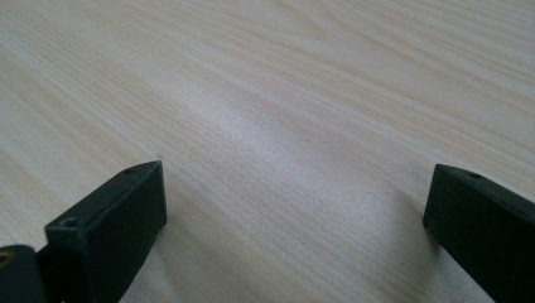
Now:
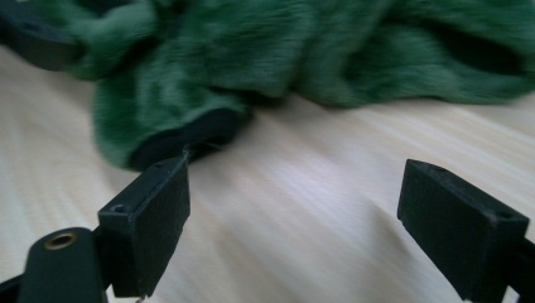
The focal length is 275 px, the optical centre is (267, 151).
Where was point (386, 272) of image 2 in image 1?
[272, 258]
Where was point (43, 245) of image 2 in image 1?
on the gripper
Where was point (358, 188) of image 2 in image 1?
[247, 170]
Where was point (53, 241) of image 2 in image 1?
on the gripper
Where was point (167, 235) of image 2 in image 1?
on the gripper
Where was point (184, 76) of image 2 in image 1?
moved
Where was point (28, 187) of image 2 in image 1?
out of view
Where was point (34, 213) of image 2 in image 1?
out of view
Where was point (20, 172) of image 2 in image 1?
out of view
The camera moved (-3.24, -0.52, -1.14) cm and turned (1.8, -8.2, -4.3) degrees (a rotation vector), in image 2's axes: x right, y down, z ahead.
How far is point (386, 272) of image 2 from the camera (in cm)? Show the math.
Match in image 1: (272, 258)
Lens distortion: small
Corrected for the turn = (272, 258) rotated by (-1.8, 8.2, 4.3) degrees = (303, 271)
Shift in x = 303 - 386 = -83 px
Pixels from centre = 303 - 267 = 36 px
Depth = (focal length · move right - pixels from centre · move ahead) / shift = (275 · (-3.24) - 36 · (-1.14)) / (-83) = (-891 - (-41.04)) / (-83) = -849.96 / (-83) = 10.2 cm
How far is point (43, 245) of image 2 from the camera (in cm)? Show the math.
Match in image 1: it moves with the camera, so can't triangulate
Estimated depth ≈ 4.7 cm
